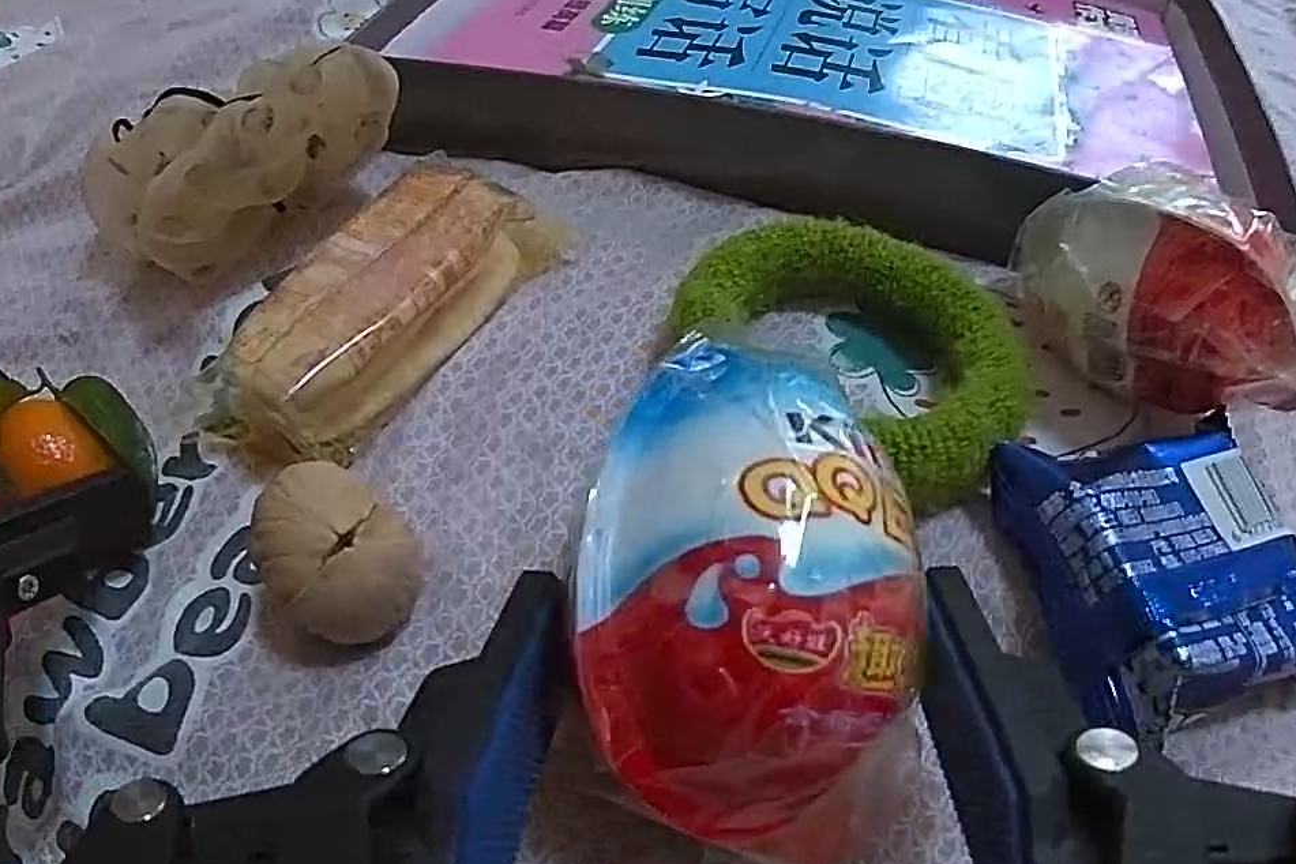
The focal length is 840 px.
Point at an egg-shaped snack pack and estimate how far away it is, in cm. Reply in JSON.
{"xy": [754, 581], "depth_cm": 9.2}
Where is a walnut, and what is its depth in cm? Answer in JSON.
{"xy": [338, 553], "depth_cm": 11.8}
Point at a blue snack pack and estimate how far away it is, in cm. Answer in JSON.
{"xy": [1176, 567], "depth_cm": 13.0}
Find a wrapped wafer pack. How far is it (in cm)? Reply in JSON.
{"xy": [399, 308], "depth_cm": 16.6}
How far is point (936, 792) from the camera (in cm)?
11.9
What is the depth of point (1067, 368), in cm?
18.5
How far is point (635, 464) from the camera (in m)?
0.103
